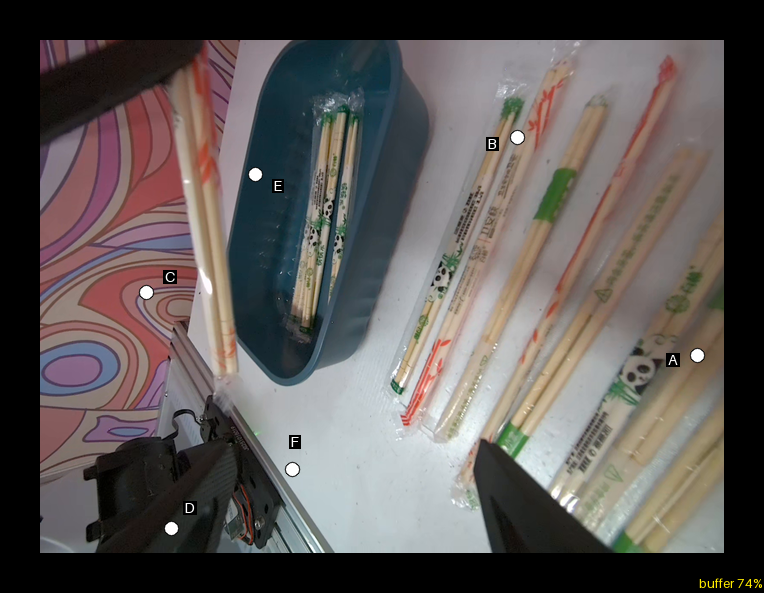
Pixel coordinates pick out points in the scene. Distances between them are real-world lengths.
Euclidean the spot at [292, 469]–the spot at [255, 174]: 291 millimeters
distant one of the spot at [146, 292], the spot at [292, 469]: The spot at [146, 292]
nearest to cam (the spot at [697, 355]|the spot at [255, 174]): The spot at [697, 355]
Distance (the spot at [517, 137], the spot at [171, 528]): 229 millimeters
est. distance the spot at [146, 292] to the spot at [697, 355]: 650 millimeters
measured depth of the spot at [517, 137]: 187 millimeters
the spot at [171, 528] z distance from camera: 57 millimeters
